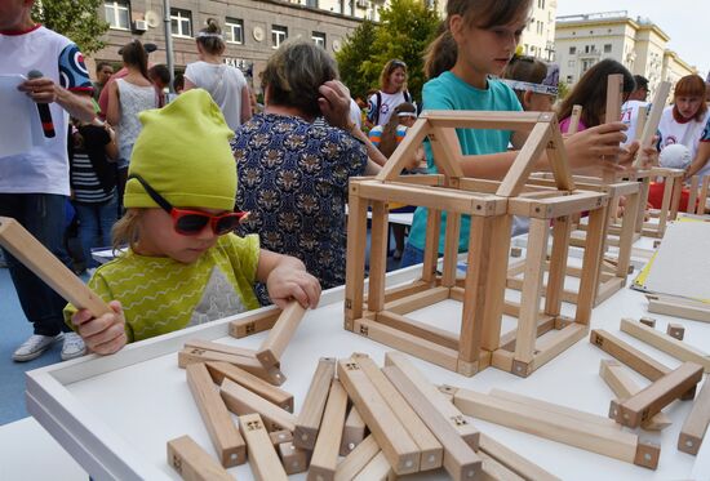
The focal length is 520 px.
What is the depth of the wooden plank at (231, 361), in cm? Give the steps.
Edge pixels: (178, 355), (283, 375)
Actual span ≈ 20.4 cm
Span in pixels = √((283 − 178)² + (375 − 355)²) = 107 px
Distance = focal length × actual span / span in pixels = 520 × 20.4 / 107 = 99.1 cm
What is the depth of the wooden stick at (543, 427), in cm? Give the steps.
Edge pixels: (454, 393), (659, 453)
Actual span ≈ 33.3 cm
Span in pixels = √((659 − 454)² + (453 − 393)²) = 214 px
Distance = focal length × actual span / span in pixels = 520 × 33.3 / 214 = 80.9 cm
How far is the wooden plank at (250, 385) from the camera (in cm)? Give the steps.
Edge pixels: (206, 366), (293, 401)
Actual span ≈ 16.5 cm
Span in pixels = √((293 − 206)² + (401 − 366)²) = 94 px
Distance = focal length × actual span / span in pixels = 520 × 16.5 / 94 = 91.3 cm
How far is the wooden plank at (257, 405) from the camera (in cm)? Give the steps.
Edge pixels: (219, 389), (294, 430)
Actual span ≈ 13.7 cm
Span in pixels = √((294 − 219)² + (430 − 389)²) = 85 px
Distance = focal length × actual span / span in pixels = 520 × 13.7 / 85 = 83.8 cm
